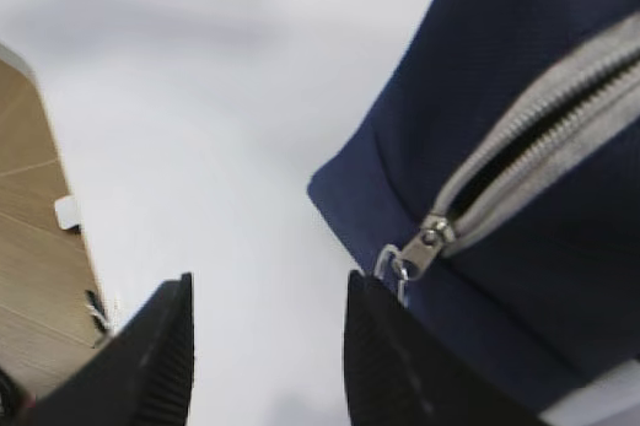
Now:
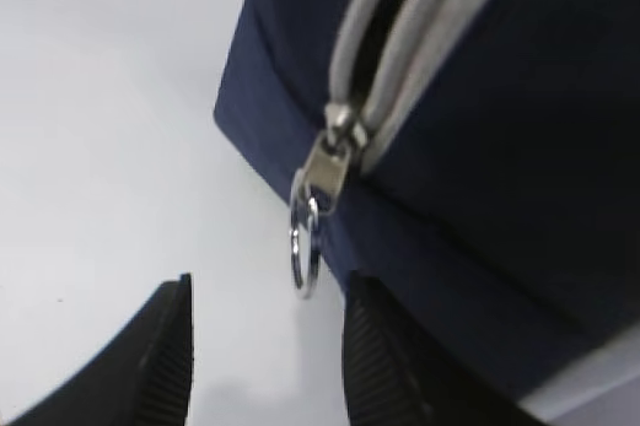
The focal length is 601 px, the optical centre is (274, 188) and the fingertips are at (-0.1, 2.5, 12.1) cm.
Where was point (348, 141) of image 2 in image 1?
[441, 238]
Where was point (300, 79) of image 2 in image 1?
[409, 191]
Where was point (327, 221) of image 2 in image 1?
[410, 284]
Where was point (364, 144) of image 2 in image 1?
[451, 241]
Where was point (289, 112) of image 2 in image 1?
[393, 210]
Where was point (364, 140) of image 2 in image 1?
[452, 239]
